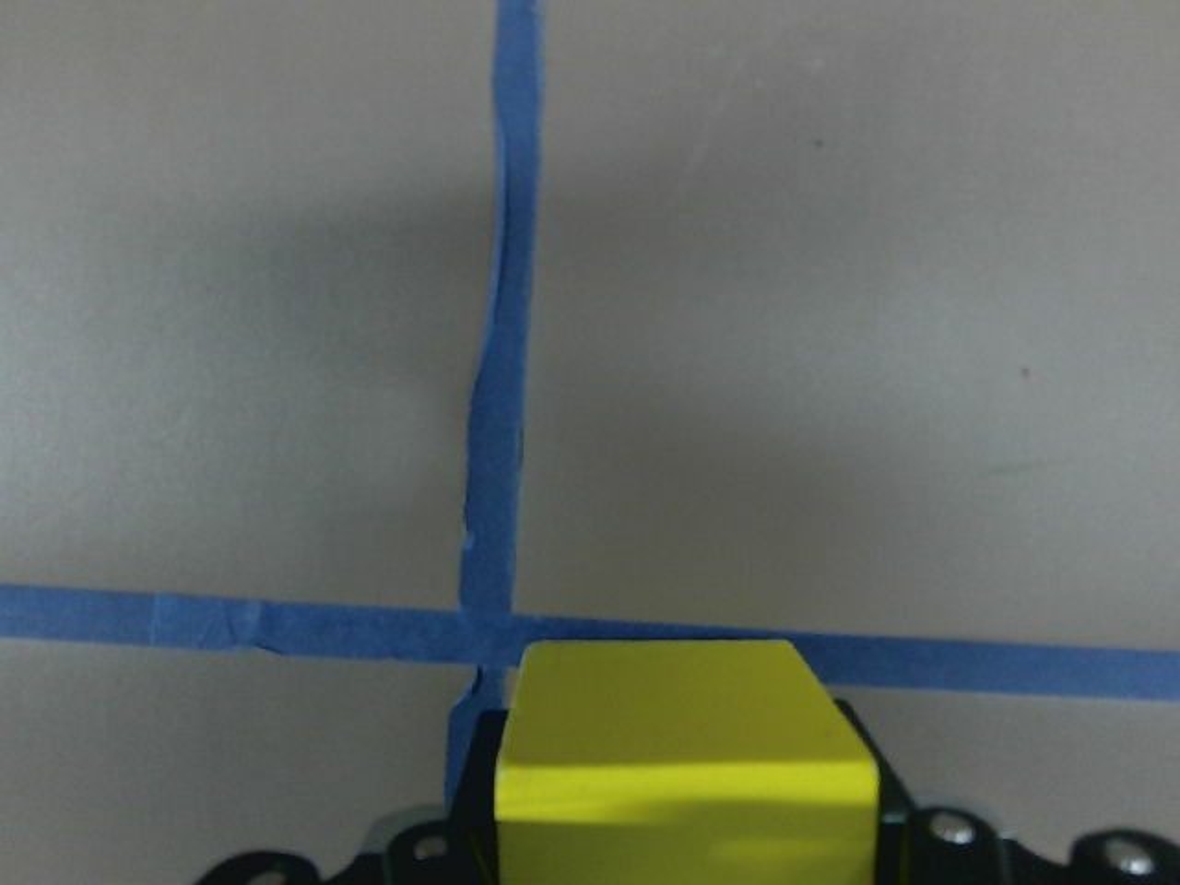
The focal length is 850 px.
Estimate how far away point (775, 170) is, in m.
0.158
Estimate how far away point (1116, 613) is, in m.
0.166
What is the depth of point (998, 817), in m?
0.168
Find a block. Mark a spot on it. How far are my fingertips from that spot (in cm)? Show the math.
Where the fingertips would meet: at (661, 752), depth ≈ 16.0 cm
Block: at (660, 764), depth ≈ 11.1 cm
Forward = object depth - fingertip depth = 11.1 - 16.0 = -4.9 cm
Right of the fingertips ≈ -0.4 cm
Down from the fingertips ≈ -1.6 cm
Total distance = sqrt(forward^2 + right^2 + down^2) = sqrt((-4.9)^2 + (-0.4)^2 + (-1.6)^2) = 5.2 cm
